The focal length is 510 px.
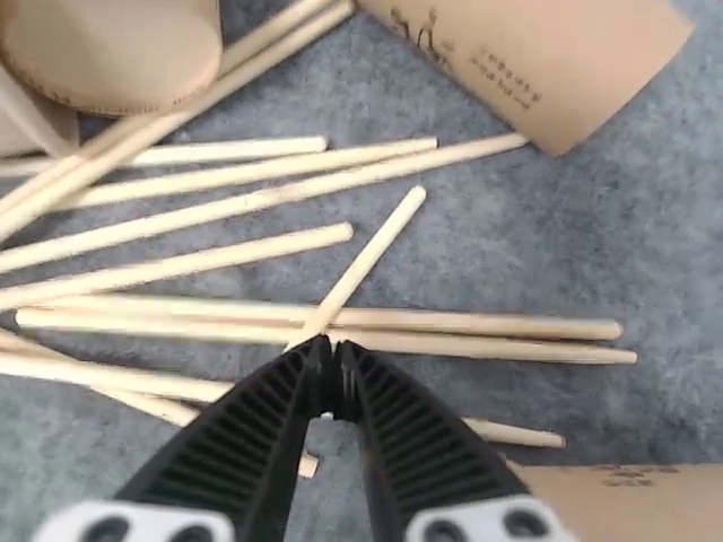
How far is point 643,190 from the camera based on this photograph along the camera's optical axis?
184mm

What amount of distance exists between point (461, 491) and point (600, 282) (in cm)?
11.6

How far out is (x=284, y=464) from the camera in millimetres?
96

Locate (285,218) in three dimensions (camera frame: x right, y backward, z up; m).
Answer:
(-0.024, -0.170, 0.015)

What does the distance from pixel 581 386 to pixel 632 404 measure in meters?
0.017

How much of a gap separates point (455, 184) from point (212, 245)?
84 millimetres

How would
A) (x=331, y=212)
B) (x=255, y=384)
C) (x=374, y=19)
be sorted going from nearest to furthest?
(x=255, y=384) < (x=331, y=212) < (x=374, y=19)

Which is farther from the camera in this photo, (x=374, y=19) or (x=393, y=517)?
(x=374, y=19)

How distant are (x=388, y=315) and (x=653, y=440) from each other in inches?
3.64

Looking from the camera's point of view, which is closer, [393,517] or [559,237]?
[393,517]

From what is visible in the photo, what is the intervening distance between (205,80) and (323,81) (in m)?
0.046

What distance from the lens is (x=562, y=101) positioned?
150 mm

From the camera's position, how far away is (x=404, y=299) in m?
0.166

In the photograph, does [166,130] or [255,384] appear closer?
[255,384]

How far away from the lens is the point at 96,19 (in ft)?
0.410

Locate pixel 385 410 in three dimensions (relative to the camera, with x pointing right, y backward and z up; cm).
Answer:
(0.6, -10.4, -3.0)

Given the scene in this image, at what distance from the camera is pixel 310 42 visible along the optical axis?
188mm

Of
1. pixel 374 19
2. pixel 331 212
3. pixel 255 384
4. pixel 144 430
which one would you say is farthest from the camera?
pixel 374 19

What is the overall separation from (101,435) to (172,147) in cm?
9.1

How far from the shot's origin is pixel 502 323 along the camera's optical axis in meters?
0.165

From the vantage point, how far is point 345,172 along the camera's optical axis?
6.82 inches

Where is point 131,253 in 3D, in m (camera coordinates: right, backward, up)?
(-0.071, -0.163, 0.003)

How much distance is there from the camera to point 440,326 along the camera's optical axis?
16.4cm
